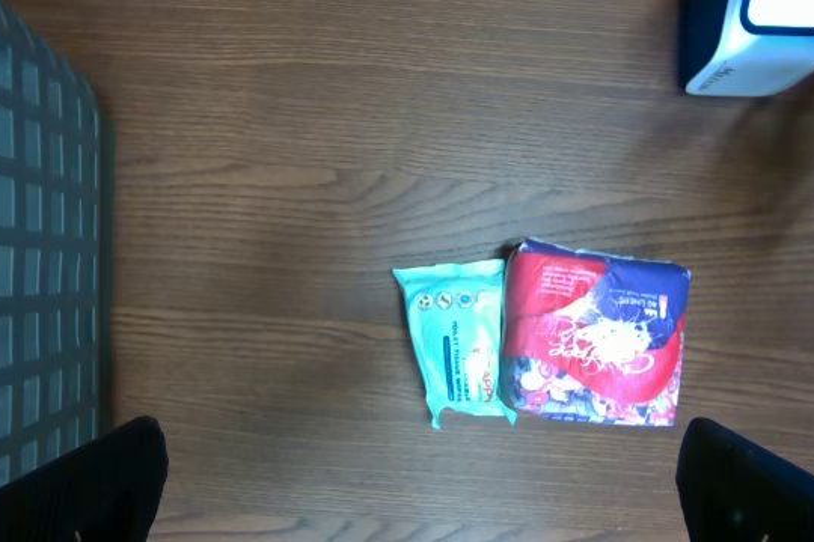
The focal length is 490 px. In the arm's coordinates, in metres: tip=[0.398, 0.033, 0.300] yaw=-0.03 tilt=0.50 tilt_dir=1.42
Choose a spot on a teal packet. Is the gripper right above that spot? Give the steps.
Teal packet: at (452, 292)
Going straight down, the gripper lands at: (387, 327)
Error right in the picture ≈ 0.049 m
Error up in the picture ≈ 0.028 m
Picture right, in the arm's axes = (cos(yaw), sin(yaw)) = (cos(-0.03), sin(-0.03)) = (1.000, -0.030)
Picture up, in the arm's axes = (-sin(yaw), cos(yaw)) = (0.030, 1.000)
Move = error right · picture right + error up · picture up = 0.049 · (1.000, -0.030) + 0.028 · (0.030, 1.000) = (0.050, 0.027) m
Target = tip + move = (0.398, 0.033) + (0.050, 0.027) = (0.448, 0.060) m
Length of the move = √(0.050² + 0.027²) = 0.057 m
Lined up (within 0.02 m)? 0.057 ≥ 0.02, so no
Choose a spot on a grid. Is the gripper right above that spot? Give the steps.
Grid: at (14, 113)
Going straight down, the gripper lands at: (387, 327)
Error right in the picture ≈ -0.203 m
Error up in the picture ≈ 0.122 m
Picture right, in the arm's axes = (cos(yaw), sin(yaw)) = (cos(-0.03), sin(-0.03)) = (1.000, -0.030)
Picture up, in the arm's axes = (-sin(yaw), cos(yaw)) = (0.030, 1.000)
Move = error right · picture right + error up · picture up = -0.203 · (1.000, -0.030) + 0.122 · (0.030, 1.000) = (-0.199, 0.128) m
Target = tip + move = (0.398, 0.033) + (-0.199, 0.128) = (0.199, 0.161) m
Length of the move = √((-0.199)² + 0.128²) = 0.237 m
Lined up (within 0.02 m)? 0.237 ≥ 0.02, so no
